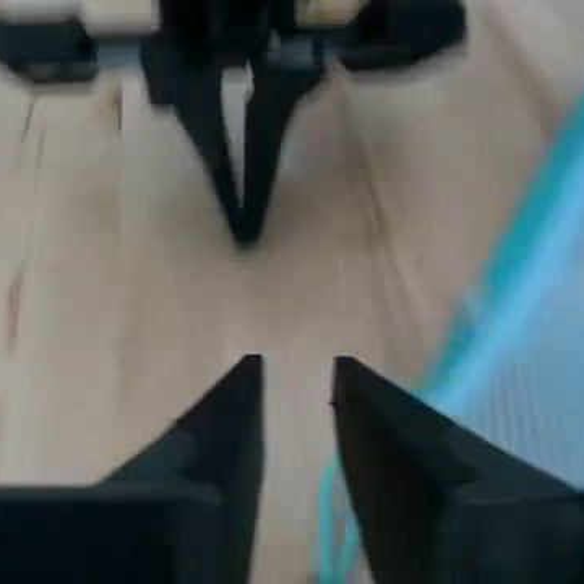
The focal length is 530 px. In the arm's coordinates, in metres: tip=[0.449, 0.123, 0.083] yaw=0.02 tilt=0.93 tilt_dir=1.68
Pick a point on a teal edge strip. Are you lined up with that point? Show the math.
Teal edge strip: at (534, 249)
Going straight down, the gripper lands at: (314, 484)
Error right in the image ≈ 0.099 m
Error up in the image ≈ 0.093 m
Image right, in the arm's axes = (cos(yaw), sin(yaw)) = (cos(0.02), sin(0.02)) = (1.000, 0.020)
Image up, in the arm's axes = (-sin(yaw), cos(yaw)) = (-0.020, 1.000)
Move = error right × image right + error up × image up = 0.099 × (1.000, 0.020) + 0.093 × (-0.020, 1.000) = (0.097, 0.095) m
Goal = tip + move = (0.449, 0.123) + (0.097, 0.095) = (0.546, 0.218) m
Length of the move = √(0.097² + 0.095²) = 0.136 m
Lined up (within 0.02 m)? 0.136 ≥ 0.02, so no
